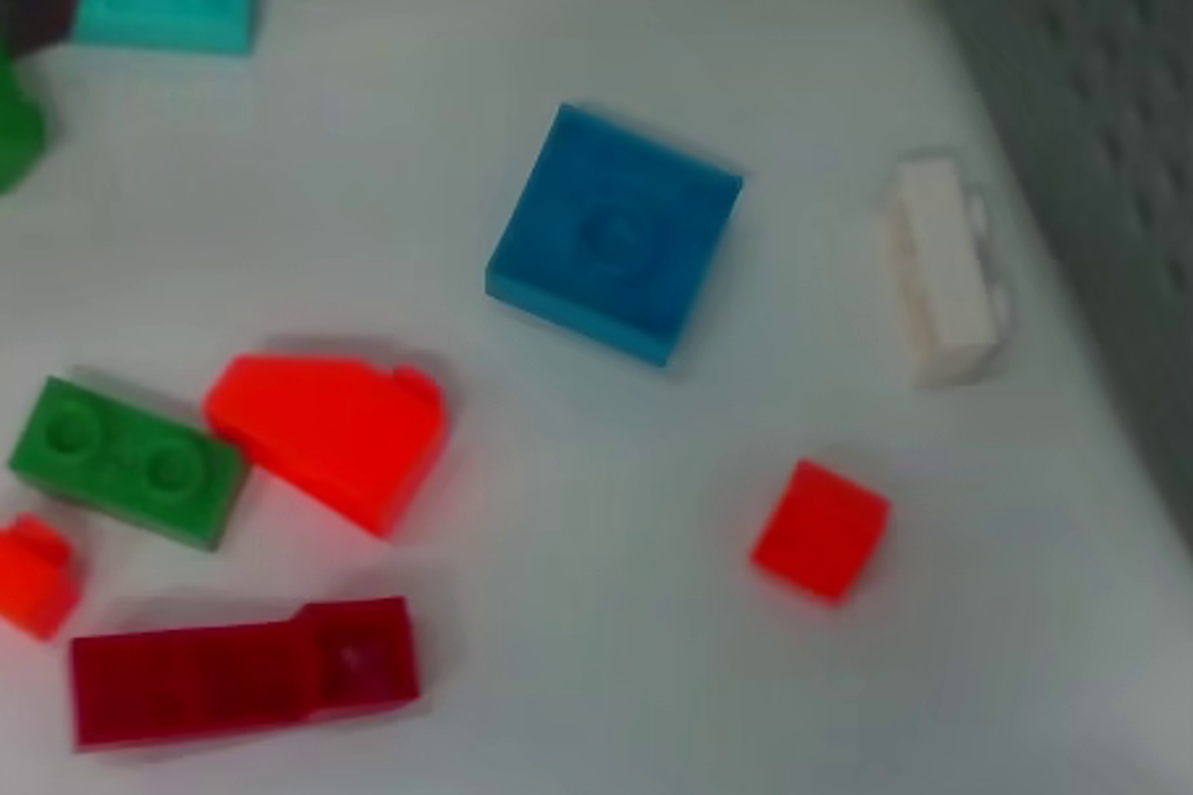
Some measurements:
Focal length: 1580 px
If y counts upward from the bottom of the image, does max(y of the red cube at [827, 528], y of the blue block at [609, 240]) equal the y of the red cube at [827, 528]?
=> no
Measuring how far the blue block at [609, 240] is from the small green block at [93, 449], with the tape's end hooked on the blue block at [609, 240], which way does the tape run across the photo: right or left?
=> left
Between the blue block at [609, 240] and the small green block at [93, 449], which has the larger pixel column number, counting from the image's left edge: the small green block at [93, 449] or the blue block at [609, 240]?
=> the blue block
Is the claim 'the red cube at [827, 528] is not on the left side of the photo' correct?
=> yes
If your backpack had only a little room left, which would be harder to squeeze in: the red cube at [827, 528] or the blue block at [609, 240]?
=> the blue block
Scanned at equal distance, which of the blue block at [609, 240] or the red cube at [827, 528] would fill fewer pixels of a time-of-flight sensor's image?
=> the red cube
